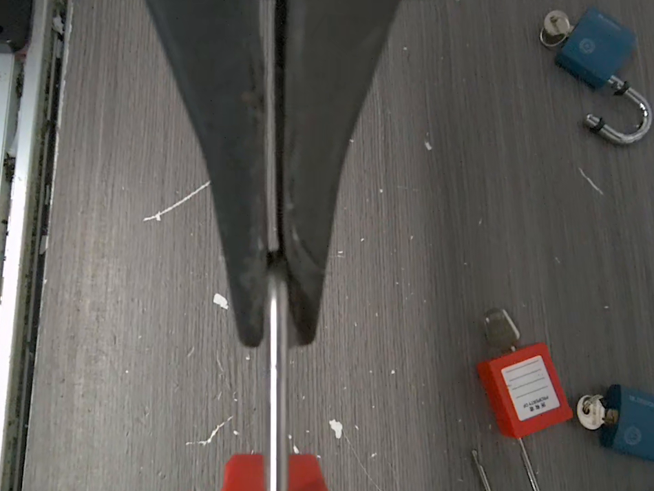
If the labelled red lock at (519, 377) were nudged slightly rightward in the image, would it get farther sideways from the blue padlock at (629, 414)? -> no
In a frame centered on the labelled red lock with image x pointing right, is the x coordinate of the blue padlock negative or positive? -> positive
